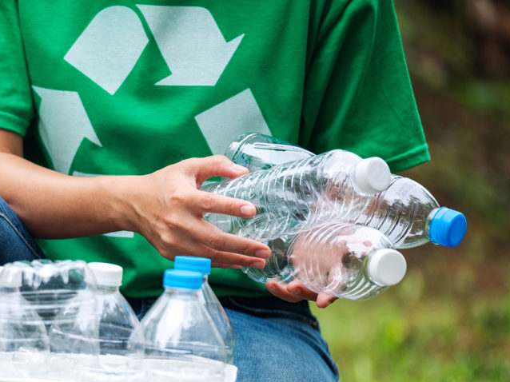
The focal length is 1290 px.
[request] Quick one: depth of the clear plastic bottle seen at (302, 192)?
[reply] In camera coordinates, the clear plastic bottle seen at (302, 192) has a depth of 1096 mm.
